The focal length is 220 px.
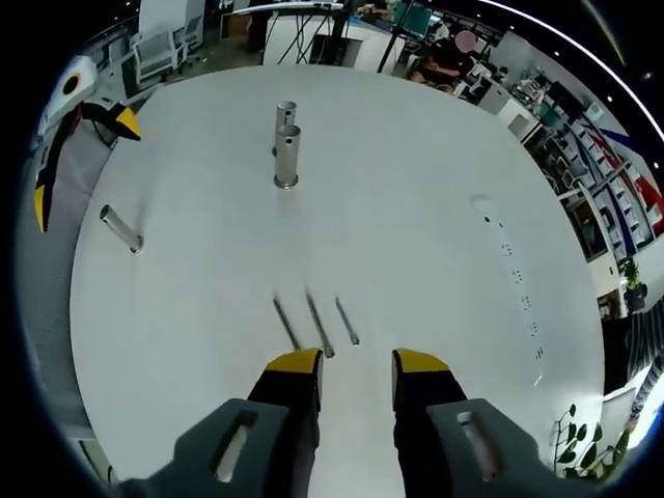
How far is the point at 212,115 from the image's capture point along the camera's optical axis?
22.9cm

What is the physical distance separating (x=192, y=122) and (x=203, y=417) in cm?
35.1

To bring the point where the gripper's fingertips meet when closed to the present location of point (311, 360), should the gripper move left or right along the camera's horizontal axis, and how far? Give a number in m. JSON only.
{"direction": "left", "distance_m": 0.020}

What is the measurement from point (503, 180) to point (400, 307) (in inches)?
14.50

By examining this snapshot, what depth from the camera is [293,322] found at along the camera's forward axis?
15.6cm

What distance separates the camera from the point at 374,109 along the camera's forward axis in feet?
1.026

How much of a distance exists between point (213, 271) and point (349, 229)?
12.5cm

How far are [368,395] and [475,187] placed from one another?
1.045 ft

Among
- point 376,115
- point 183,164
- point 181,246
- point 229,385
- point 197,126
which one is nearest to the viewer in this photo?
point 229,385

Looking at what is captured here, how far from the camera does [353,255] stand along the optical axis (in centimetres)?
19.1

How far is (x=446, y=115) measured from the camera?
1.297ft

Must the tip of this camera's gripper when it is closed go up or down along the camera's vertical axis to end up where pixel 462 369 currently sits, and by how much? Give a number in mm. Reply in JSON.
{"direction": "down", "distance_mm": 49}

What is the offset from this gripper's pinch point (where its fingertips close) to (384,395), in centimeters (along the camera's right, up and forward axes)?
(2.6, -5.0, 2.2)

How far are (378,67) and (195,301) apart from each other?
1982 mm

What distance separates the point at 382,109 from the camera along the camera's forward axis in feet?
1.051

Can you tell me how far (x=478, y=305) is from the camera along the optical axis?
20.3 cm

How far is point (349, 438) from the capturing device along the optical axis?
12.6 centimetres

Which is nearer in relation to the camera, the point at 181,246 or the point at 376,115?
the point at 181,246

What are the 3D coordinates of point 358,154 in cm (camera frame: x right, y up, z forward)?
(1.5, 12.2, 24.9)

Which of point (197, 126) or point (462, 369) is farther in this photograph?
point (197, 126)

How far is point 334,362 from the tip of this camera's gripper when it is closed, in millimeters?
34

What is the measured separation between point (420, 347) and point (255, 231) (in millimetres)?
173

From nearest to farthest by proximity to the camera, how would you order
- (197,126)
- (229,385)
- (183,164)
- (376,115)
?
1. (229,385)
2. (183,164)
3. (197,126)
4. (376,115)

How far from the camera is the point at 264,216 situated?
0.186m

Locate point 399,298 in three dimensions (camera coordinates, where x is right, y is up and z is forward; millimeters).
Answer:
(47, -38, 185)

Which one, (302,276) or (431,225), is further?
(431,225)

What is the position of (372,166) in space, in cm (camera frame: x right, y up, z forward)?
(3.2, 10.4, 24.5)
